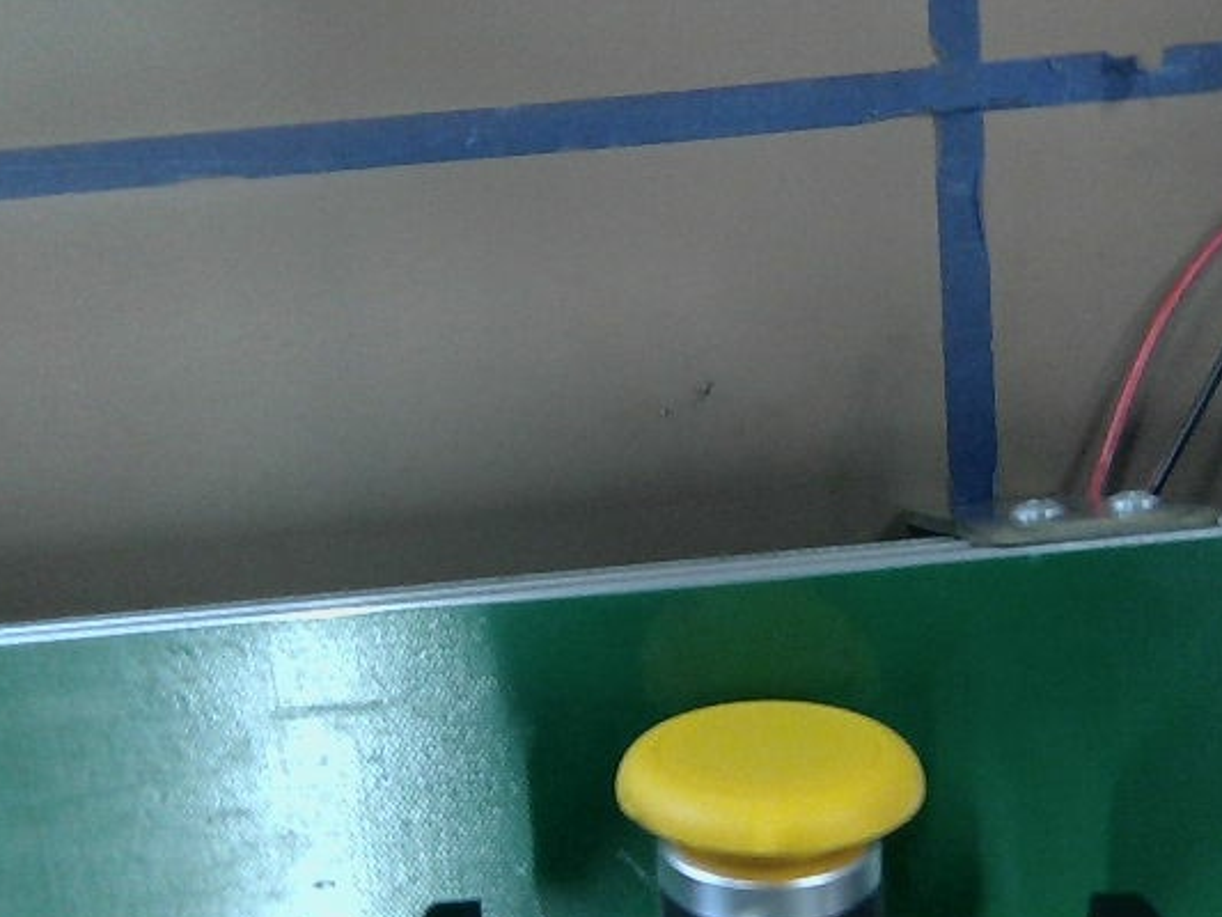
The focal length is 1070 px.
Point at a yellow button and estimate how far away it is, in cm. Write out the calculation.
Location: (739, 780)
Edge pixels: (617, 782), (922, 782)
Size in pixels = 922 - 617 = 305 px
Real size: about 4.2 cm
Distance from the camera = focal length * real size / size in pixels = 1070 * 4.2 / 305 = 14.7 cm
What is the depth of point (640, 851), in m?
0.165
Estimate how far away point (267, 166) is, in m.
0.226
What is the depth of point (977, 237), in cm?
22.2
